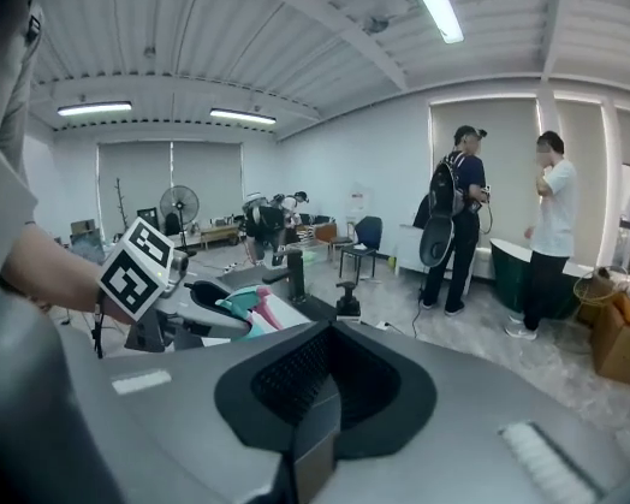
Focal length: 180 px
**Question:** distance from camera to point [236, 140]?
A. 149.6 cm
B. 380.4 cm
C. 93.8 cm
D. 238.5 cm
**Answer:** B

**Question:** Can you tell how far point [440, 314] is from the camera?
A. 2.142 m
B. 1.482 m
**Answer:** B

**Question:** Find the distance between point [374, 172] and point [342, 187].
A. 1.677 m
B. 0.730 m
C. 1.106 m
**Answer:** B

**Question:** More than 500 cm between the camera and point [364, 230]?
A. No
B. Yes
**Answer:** A

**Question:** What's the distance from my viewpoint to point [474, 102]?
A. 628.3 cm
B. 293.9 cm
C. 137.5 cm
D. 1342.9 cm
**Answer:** C

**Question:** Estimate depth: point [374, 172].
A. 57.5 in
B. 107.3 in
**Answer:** B

